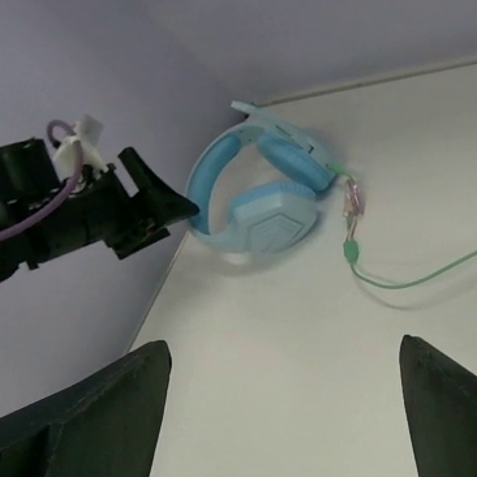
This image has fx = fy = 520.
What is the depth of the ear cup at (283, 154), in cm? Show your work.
Physical span ≈ 10.1 cm
Edge pixels: (259, 136), (327, 187)
Span in pixels = √((327 − 259)² + (187 − 136)²) = 85 px
Distance from the camera = focal length × physical span ÷ span in pixels = 520 × 10.1 ÷ 85 = 61.8 cm
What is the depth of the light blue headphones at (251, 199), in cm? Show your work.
Physical span ≈ 17.1 cm
Edge pixels: (225, 250), (291, 125)
Span in pixels = √((291 − 225)² + (250 − 125)²) = 141 px
Distance from the camera = focal length × physical span ÷ span in pixels = 520 × 17.1 ÷ 141 = 63.1 cm
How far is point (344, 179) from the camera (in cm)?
65.6
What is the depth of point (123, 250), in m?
0.563
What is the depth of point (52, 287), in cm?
77.3
